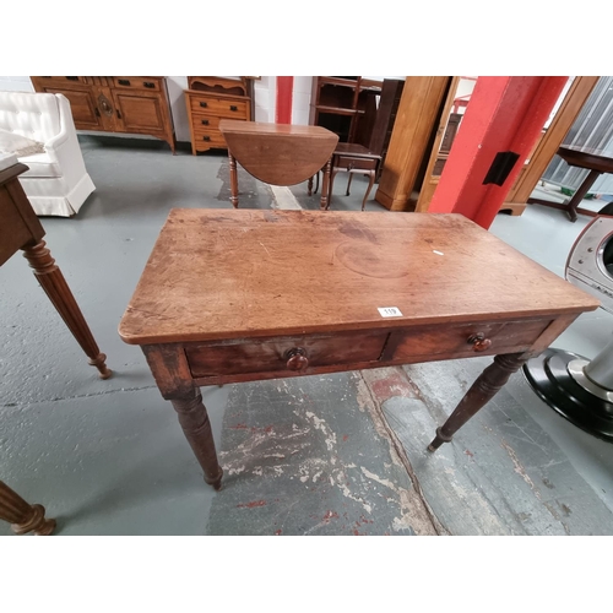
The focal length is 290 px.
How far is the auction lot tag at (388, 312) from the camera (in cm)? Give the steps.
Endpoints: (378, 312), (401, 311)
True size: about 4.8 cm
Apparent size = sqrt((401 - 378)^2 + (312 - 311)^2) = 23 px
Depth = focal length * true size / apparent size = 290 * 4.8 / 23 = 60.5 cm
